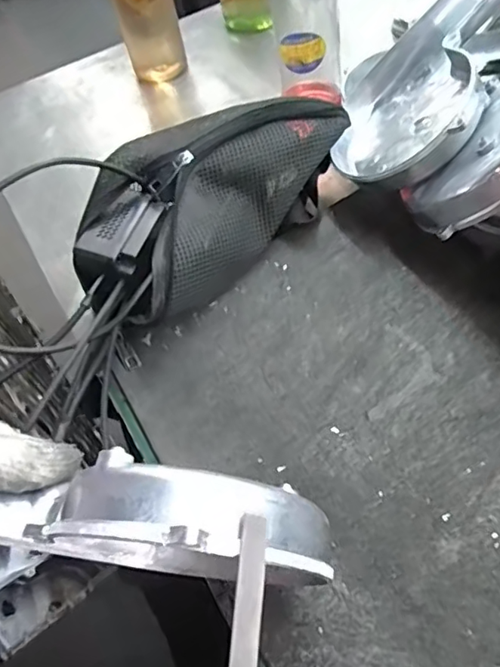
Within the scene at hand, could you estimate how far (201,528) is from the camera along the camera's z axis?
0.661 ft

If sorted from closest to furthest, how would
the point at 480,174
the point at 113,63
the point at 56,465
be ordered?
the point at 56,465 < the point at 480,174 < the point at 113,63

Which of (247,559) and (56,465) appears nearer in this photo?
(247,559)

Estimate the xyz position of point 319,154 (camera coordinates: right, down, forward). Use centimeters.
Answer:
(6.2, -15.9, 46.6)

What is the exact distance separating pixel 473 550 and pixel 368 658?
85 mm

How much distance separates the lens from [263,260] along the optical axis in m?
0.47

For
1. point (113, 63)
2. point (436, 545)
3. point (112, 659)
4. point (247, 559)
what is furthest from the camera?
point (113, 63)

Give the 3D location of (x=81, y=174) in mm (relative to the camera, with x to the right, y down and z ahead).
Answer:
(-188, -179, 599)

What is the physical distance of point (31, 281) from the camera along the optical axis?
1.48 m

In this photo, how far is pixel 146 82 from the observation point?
675 millimetres

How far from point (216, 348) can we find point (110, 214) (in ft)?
0.44

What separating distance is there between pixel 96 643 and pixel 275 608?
173 millimetres

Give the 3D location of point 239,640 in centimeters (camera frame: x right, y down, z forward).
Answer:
(-0.3, 10.7, 19.7)

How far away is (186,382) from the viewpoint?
0.41 metres

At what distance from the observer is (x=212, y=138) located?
0.44 m

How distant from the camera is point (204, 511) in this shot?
0.678 ft

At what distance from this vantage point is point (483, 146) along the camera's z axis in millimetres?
375

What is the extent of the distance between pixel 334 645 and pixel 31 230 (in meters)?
0.46

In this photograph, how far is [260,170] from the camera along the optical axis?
451mm

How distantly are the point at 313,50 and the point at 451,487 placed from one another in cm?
39.8

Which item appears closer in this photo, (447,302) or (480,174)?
(480,174)

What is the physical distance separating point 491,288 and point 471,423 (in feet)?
0.40

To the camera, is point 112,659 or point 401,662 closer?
point 401,662
